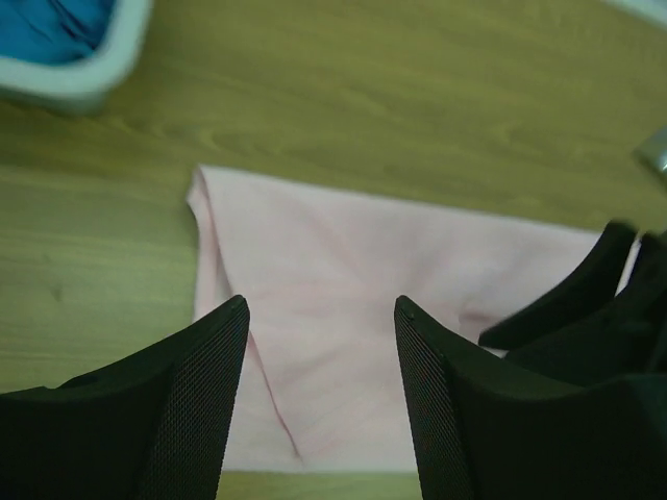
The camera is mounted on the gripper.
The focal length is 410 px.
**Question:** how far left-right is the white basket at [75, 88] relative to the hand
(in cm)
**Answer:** Left by 12.3 centimeters

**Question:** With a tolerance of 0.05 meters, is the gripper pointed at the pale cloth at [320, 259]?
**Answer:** No

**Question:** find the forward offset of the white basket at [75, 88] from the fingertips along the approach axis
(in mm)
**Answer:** 110 millimeters

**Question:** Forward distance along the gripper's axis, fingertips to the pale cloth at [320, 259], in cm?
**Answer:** 13.1 centimeters

